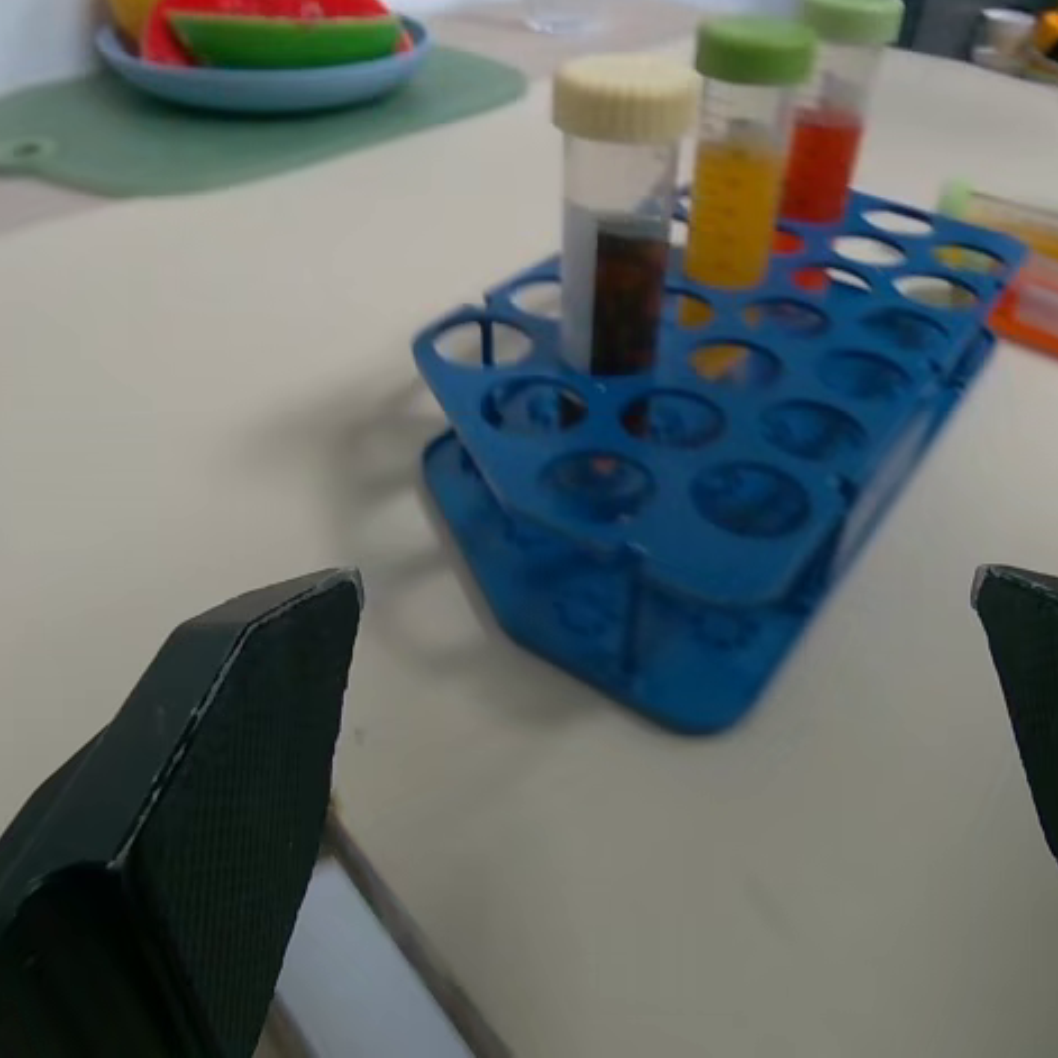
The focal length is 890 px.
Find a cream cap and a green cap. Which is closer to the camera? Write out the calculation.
Cream cap: at (612, 97), depth ≈ 19.9 cm
Green cap: at (746, 48), depth ≈ 24.4 cm
Depths: 19.9 < 24.4
Closer to the camera: cream cap
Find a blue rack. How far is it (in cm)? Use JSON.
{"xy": [657, 524], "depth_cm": 19.6}
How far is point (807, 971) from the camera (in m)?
0.17
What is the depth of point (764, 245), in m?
0.29
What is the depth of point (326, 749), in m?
0.09
